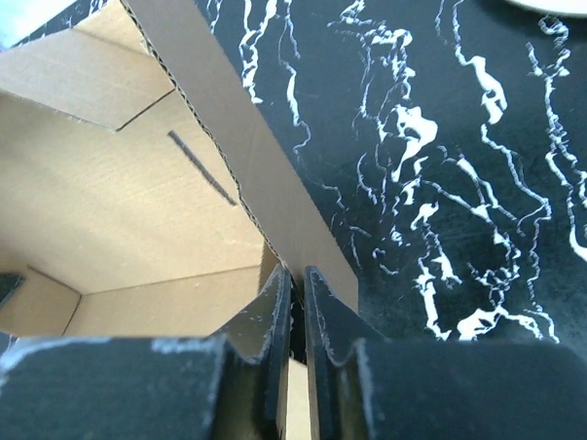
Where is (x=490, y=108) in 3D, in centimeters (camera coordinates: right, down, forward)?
(13.2, -7.5, 25.1)

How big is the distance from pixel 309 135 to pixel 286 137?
0.069 feet

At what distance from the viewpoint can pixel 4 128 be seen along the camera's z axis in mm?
210

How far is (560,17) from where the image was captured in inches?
9.55

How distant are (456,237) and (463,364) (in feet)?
0.762

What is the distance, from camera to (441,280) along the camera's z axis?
244mm

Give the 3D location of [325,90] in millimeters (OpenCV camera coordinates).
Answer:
(27, -107, 313)

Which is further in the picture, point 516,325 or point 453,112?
point 453,112

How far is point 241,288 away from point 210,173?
11.0 cm

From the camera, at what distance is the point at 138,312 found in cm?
33.8

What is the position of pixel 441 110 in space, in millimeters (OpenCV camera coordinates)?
(104, -77, 266)

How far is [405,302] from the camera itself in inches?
9.90

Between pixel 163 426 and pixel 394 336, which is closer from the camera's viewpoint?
pixel 163 426

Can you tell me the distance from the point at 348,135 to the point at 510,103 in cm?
11.2

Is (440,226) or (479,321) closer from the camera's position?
(479,321)

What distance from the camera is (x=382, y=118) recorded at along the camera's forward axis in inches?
11.24

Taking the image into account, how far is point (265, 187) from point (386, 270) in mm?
148

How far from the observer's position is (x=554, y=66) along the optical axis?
23.8 centimetres

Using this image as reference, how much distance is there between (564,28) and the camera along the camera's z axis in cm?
24.0

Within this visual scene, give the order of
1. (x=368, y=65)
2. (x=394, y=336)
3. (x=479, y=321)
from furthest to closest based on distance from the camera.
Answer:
1. (x=368, y=65)
2. (x=394, y=336)
3. (x=479, y=321)

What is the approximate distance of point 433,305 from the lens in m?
0.243

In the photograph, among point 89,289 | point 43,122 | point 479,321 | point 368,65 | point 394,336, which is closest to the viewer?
point 43,122

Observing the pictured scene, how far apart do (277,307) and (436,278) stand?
6.87 inches
